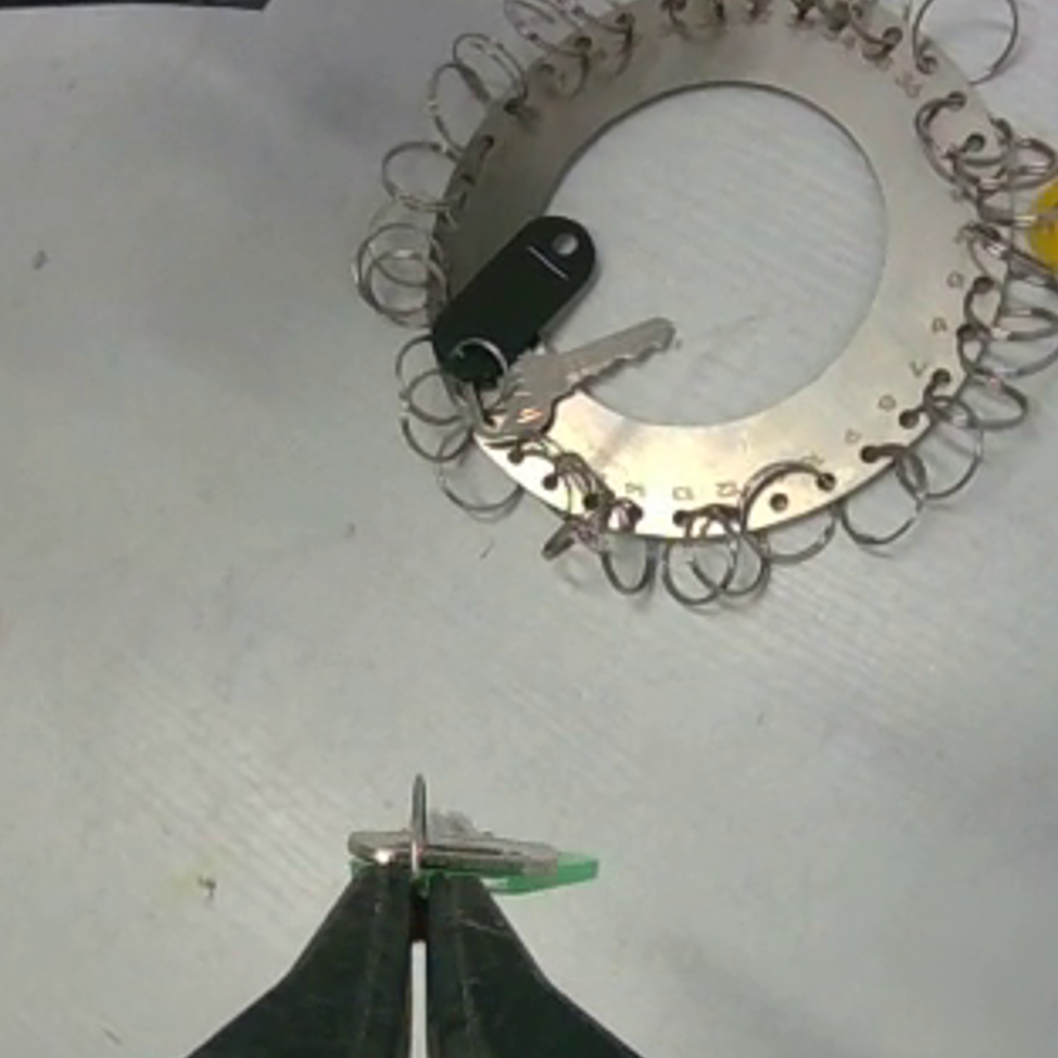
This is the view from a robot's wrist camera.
distance camera to the black-tagged key: 33.1 cm.
the black-tagged key major axis length: 4.9 cm.
the black-tagged key width: 2.3 cm.
